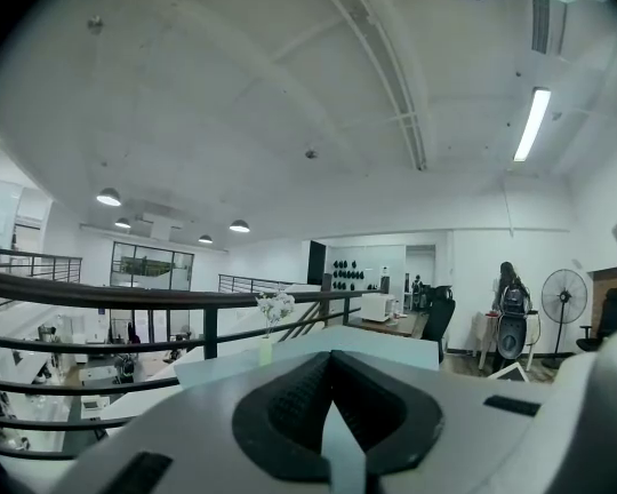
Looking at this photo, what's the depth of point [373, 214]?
3315mm.
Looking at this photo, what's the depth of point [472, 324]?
1936mm.
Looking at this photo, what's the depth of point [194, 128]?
2595mm.
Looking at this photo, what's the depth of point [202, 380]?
462mm.
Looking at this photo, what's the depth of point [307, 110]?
2201mm.
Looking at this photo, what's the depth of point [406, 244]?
4413mm.
